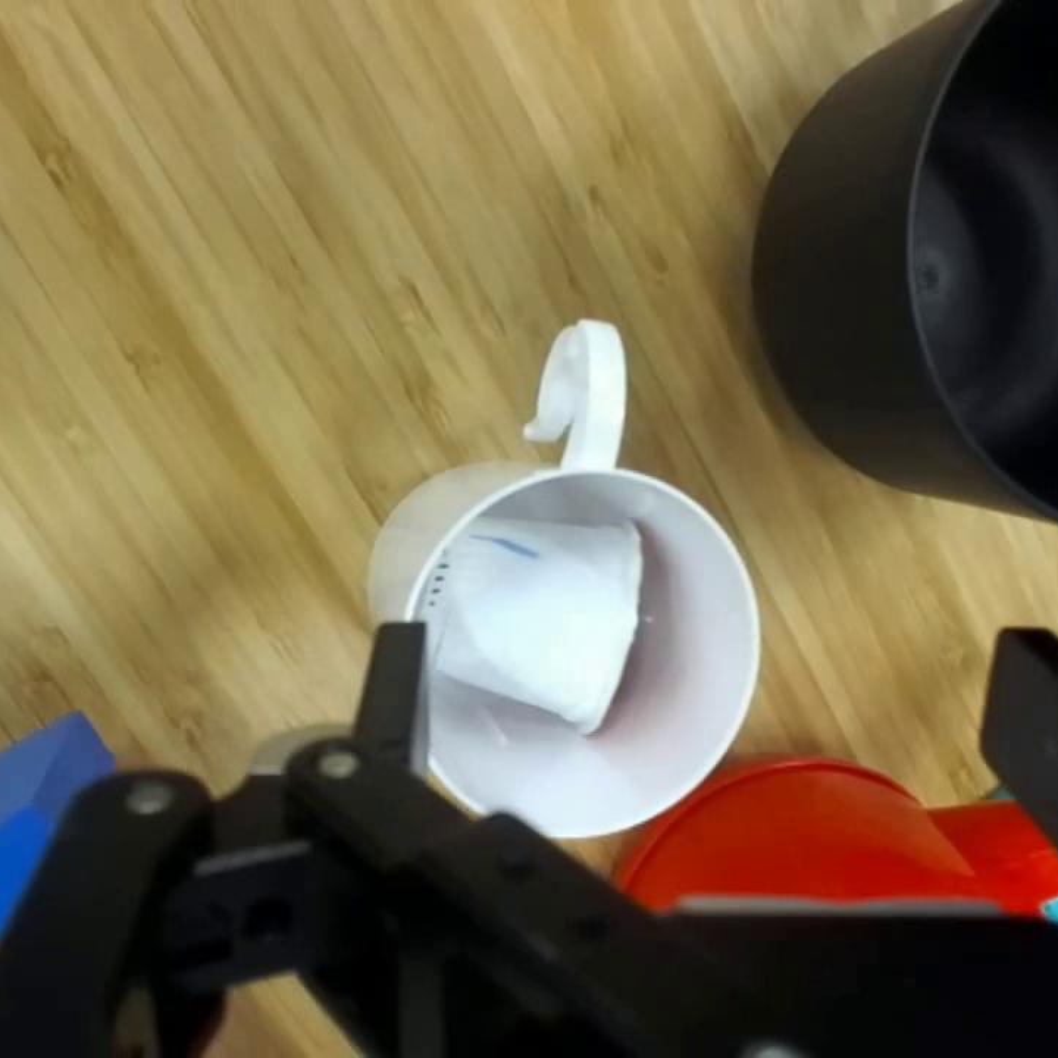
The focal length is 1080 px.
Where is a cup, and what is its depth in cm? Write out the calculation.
Pixel: (542, 610)
Opposite edges: (499, 694), (571, 525)
Apparent size = sqrt((571 - 499)^2 + (694 - 525)^2) = 184 px
Physical size: about 4.1 cm
Distance from the camera = focal length * physical size / apparent size = 1080 * 4.1 / 184 = 24.1 cm
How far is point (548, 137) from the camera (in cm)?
27.6
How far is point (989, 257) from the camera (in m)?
0.31
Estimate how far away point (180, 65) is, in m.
0.25
